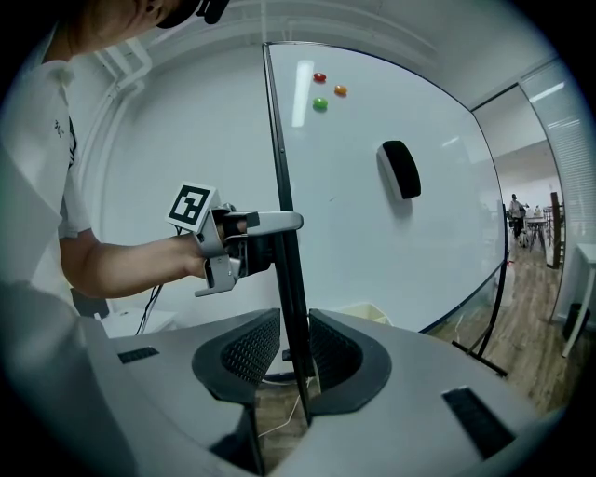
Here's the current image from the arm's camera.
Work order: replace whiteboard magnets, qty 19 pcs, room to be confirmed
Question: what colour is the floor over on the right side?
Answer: brown wood tone

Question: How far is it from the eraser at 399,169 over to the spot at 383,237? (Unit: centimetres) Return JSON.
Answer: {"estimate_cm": 12.8}

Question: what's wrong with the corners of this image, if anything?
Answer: dark fisheye vignetting

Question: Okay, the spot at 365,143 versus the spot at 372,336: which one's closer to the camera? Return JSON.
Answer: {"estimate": "spot at 372,336"}

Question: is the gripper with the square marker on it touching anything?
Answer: It appears to be gripping the dark edge of the whiteboard frame.

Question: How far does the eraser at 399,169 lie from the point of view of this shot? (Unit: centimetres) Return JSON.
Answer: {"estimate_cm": 20.4}

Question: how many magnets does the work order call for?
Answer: The work order calls for 19 pcs.

